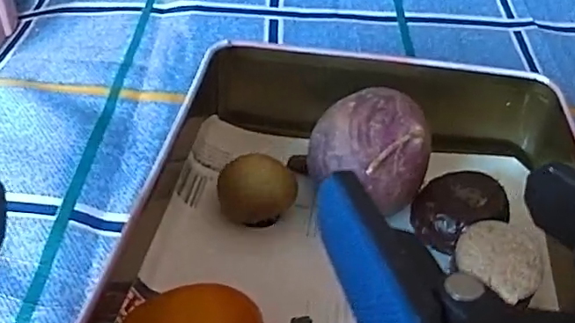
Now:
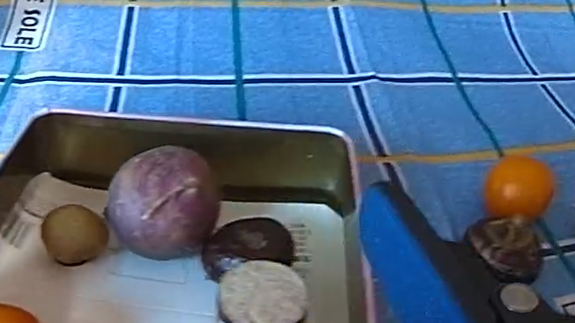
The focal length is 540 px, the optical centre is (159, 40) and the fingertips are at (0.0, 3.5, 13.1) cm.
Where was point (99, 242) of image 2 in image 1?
[285, 198]
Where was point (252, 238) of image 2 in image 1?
[469, 195]
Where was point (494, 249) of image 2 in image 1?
out of view
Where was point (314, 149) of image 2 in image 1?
[513, 96]
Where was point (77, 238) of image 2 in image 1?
[262, 194]
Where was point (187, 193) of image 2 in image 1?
[414, 143]
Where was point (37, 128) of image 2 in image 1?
[216, 63]
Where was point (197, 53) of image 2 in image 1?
out of view
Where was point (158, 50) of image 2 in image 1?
out of view
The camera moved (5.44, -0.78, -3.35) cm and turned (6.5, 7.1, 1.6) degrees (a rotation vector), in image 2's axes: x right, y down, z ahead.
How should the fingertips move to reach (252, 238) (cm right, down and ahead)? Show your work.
In image 1: (469, 195)
Lens distortion: too large to triangulate
Depth by eye ~ 20.1 cm
Right of the camera ~ 3.6 cm
Down from the camera ~ 7.8 cm
From the fingertips = (right, down, depth) - fingertips = (3.6, 7.8, 20.1) - (0.0, 3.5, 13.1) = (3.6, 4.3, 7.0) cm
Would closing now pinch that exact spot? no
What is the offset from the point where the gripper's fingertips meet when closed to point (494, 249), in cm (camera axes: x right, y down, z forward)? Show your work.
In image 1: out of view, so can't triangulate
Depth by eye ~ 18.6 cm
Right of the camera ~ 14.3 cm
Down from the camera ~ 9.0 cm
From the fingertips = (right, down, depth) - fingertips = (14.3, 9.0, 18.6) - (0.0, 3.5, 13.1) = (14.3, 5.5, 5.5) cm
Would closing now pinch that exact spot? no
